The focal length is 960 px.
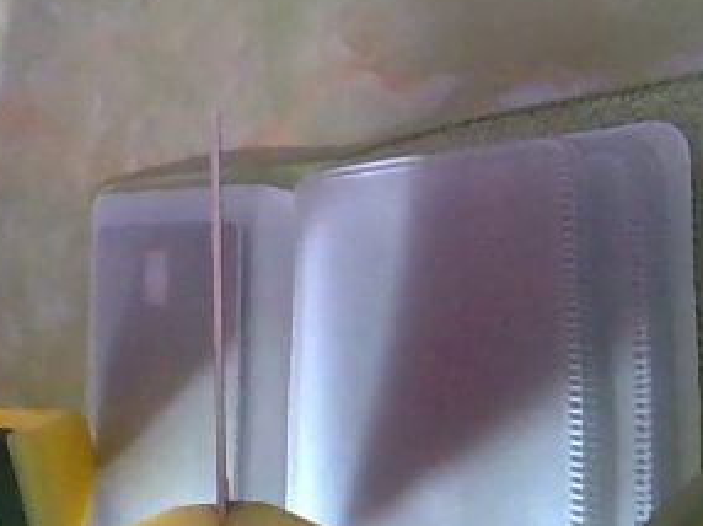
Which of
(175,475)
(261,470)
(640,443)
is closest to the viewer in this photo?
(640,443)

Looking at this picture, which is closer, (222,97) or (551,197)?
(551,197)

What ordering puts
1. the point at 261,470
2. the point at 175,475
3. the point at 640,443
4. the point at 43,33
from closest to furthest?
1. the point at 640,443
2. the point at 261,470
3. the point at 175,475
4. the point at 43,33

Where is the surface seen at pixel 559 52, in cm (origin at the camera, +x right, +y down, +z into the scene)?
(2.9, -3.0, 13.8)

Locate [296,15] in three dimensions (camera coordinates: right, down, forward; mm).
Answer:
(-10, -46, 176)

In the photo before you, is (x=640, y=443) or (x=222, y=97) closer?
(x=640, y=443)

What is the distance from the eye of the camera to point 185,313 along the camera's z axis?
0.18 meters

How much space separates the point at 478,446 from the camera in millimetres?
127

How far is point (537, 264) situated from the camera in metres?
0.12

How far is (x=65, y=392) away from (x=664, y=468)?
15.9 cm

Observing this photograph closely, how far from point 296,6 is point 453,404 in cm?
8.4

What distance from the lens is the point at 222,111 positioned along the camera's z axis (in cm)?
19.0

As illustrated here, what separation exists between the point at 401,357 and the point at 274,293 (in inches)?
1.26

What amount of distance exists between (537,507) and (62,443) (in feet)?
0.33

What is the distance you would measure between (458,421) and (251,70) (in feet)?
0.28

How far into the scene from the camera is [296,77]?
0.17 m

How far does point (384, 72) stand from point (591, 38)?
0.04 m

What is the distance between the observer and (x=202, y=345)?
0.18 meters

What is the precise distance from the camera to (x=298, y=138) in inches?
6.86

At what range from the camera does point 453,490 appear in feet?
0.43

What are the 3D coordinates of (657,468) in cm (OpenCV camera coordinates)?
(3.2, 2.2, 11.1)

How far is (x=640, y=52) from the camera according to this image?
129 mm
